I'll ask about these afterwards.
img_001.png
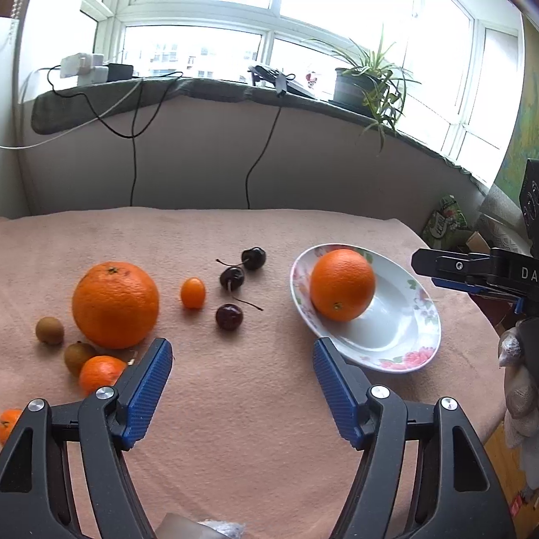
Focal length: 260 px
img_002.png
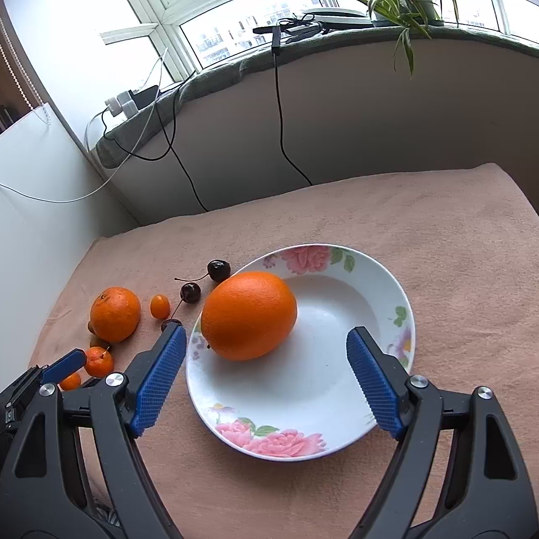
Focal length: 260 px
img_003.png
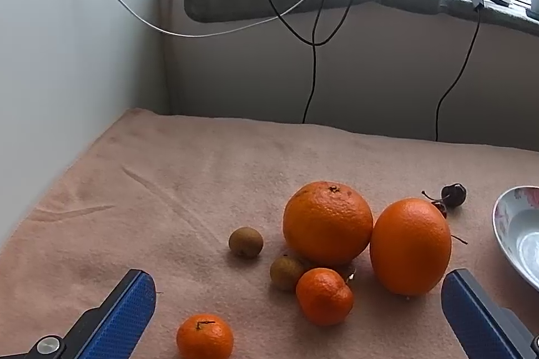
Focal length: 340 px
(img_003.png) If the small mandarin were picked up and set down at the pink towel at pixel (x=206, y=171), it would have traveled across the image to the left.
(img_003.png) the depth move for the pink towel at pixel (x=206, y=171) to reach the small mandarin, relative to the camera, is closer
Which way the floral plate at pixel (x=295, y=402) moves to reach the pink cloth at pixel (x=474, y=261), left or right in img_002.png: right.
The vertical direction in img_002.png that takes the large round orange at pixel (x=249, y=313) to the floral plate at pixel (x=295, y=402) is down.
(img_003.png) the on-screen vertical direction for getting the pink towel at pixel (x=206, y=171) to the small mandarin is down
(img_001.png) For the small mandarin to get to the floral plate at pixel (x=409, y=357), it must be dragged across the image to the right.
